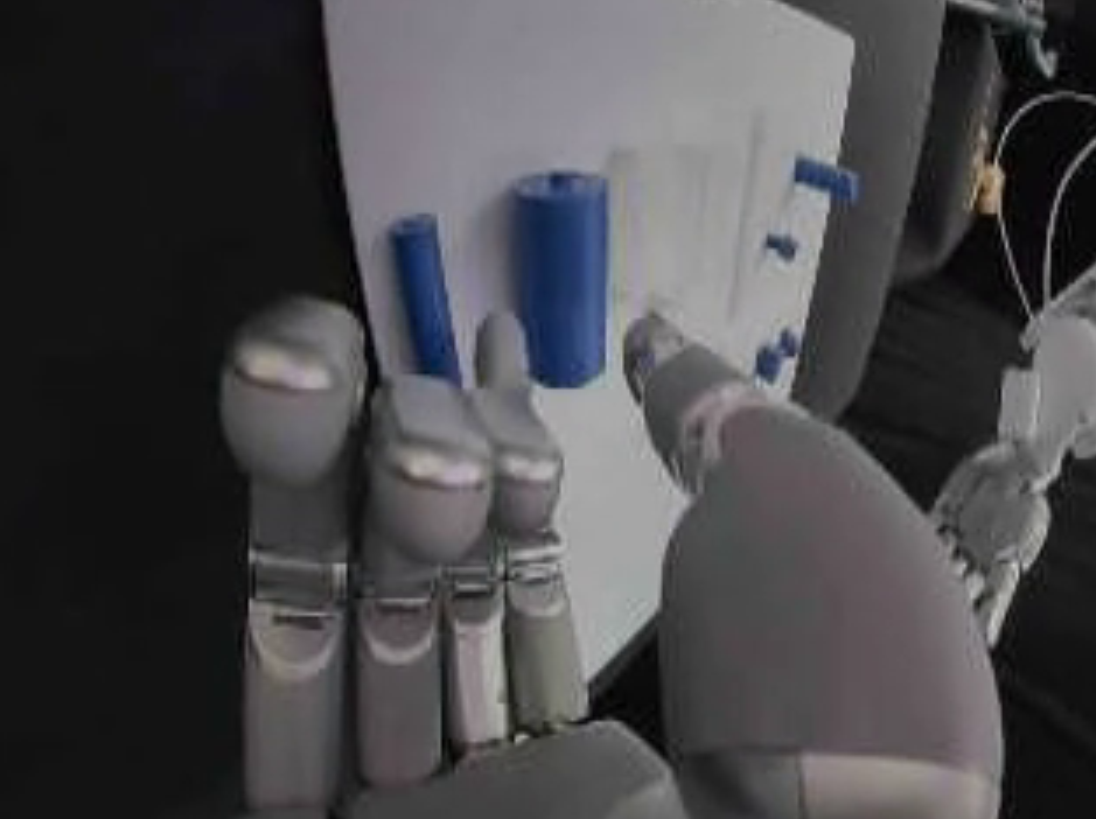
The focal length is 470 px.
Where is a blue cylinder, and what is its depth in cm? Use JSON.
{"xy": [562, 222], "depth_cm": 14.2}
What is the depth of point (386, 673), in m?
0.08
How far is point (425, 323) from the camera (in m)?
0.14
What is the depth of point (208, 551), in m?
0.13
